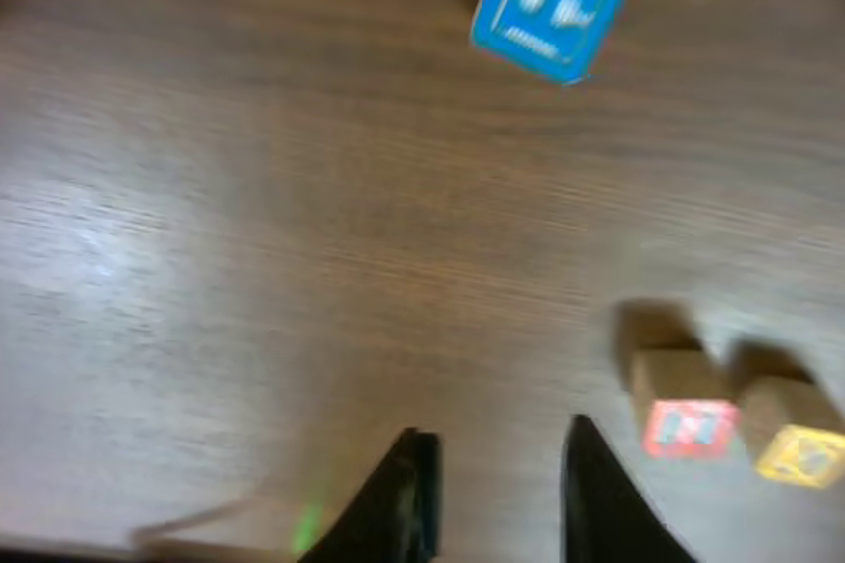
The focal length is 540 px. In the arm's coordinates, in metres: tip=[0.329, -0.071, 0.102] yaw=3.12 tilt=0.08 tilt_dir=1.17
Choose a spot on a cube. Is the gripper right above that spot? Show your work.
Cube: pixel (806, 448)
Where the gripper would land: (489, 202)
Gap right in the picture ≈ 0.129 m
Gap up in the picture ≈ -0.091 m
Picture right, in the arm's axes = (cos(yaw), sin(yaw)) = (cos(3.12), sin(3.12)) = (-1.000, 0.022)
Picture up, in the arm's axes = (-sin(yaw), cos(yaw)) = (-0.022, -1.000)
Move = gap right × picture right + gap up × picture up = 0.129 × (-1.000, 0.022) + (-0.091) × (-0.022, -1.000) = (-0.127, 0.094) m
New position = tip + move = (0.329, -0.071) + (-0.127, 0.094) = (0.202, 0.023) m
Length of the move = √((-0.127)² + 0.094²) = 0.158 m
Lined up (within 0.02 m)? 0.158 ≥ 0.02, so no
